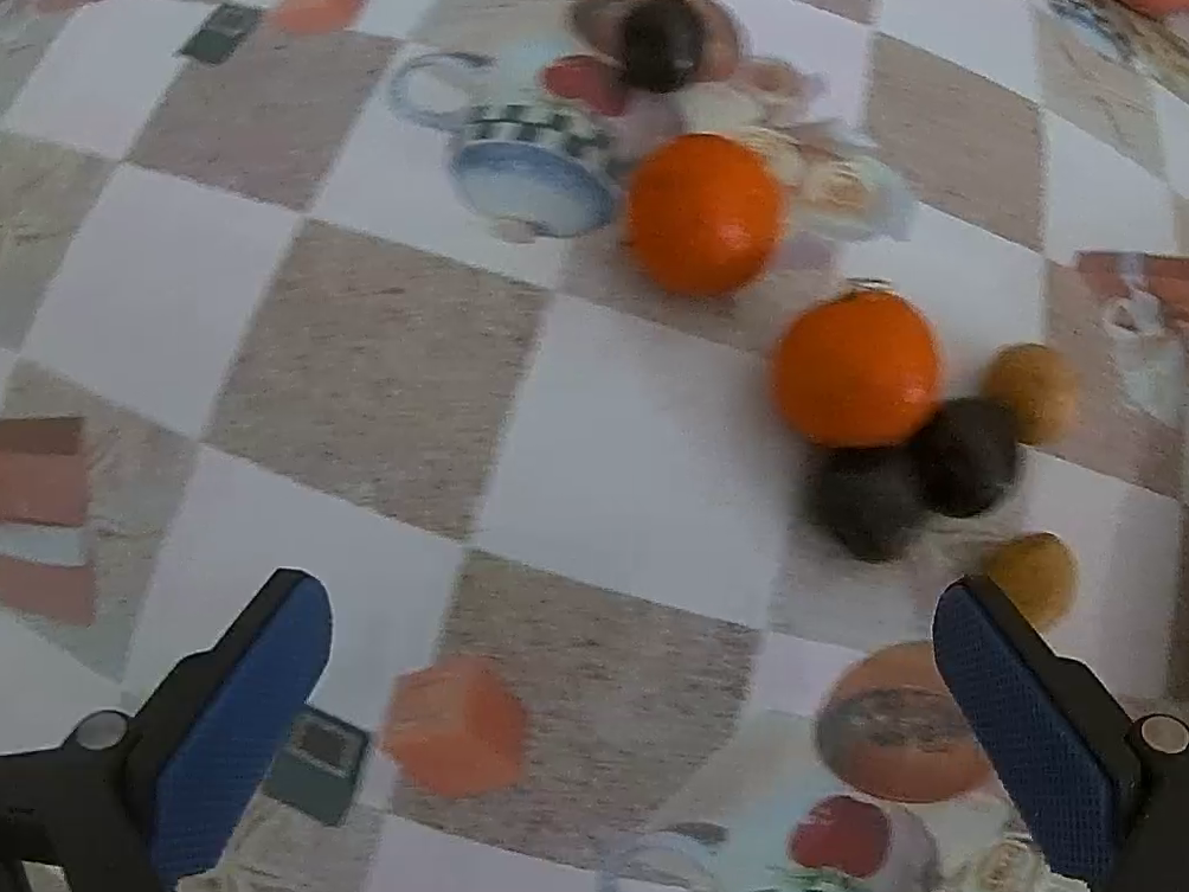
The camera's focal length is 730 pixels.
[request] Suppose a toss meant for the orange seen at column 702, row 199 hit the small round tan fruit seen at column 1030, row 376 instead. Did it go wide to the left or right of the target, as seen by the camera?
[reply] right
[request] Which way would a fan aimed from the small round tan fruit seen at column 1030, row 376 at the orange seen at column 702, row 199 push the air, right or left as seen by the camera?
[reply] left
